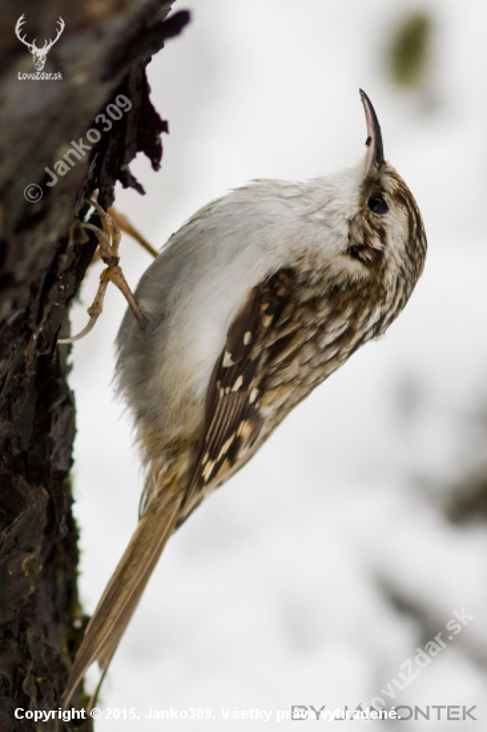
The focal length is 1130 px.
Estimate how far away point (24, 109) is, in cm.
12.1
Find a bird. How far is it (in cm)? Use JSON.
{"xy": [250, 340], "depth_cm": 18.8}
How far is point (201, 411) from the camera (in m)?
0.191
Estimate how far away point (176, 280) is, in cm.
18.8
